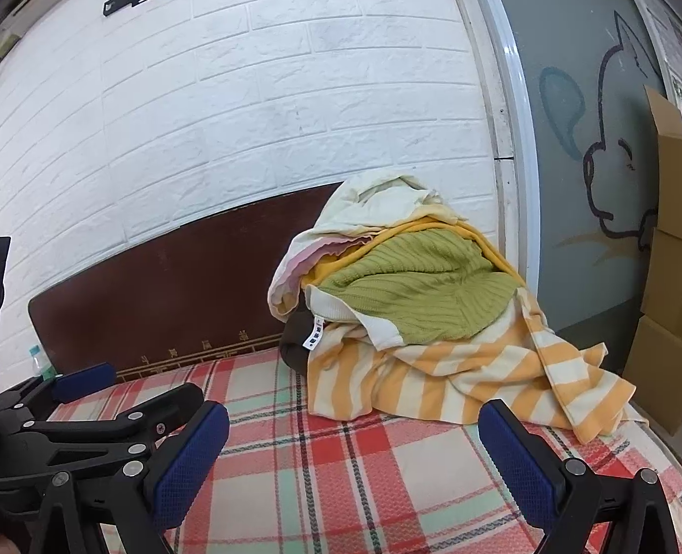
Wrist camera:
point <525, 154> camera distance (m)	0.496
shallower of point <210, 270> and point <367, 306>	point <367, 306>
point <384, 327> distance from lens (m)	0.317
point <533, 422> distance from viewpoint (m)	0.249
depth at point <244, 410> (m)	0.384
